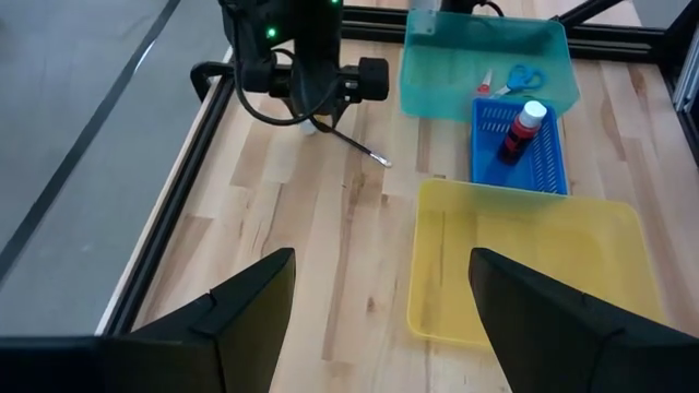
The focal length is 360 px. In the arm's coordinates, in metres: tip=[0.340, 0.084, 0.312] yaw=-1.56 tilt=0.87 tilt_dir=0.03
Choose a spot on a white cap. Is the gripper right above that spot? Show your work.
White cap: pixel (532, 115)
Where the gripper would land: (371, 362)
Error right in the image ≈ 0.207 m
Error up in the image ≈ 0.270 m
Image right, in the arm's axes = (cos(yaw), sin(yaw)) = (cos(-1.56), sin(-1.56)) = (0.011, -1.000)
Image up, in the arm's axes = (-sin(yaw), cos(yaw)) = (1.000, 0.011)
Move = error right × image right + error up × image up = 0.207 × (0.011, -1.000) + 0.270 × (1.000, 0.011) = (0.272, -0.204) m
New position = tip + move = (0.340, 0.084) + (0.272, -0.204) = (0.612, -0.120) m
Length of the move = √(0.272² + (-0.204)²) = 0.340 m
Lined up (within 0.02 m)? 0.340 ≥ 0.02, so no
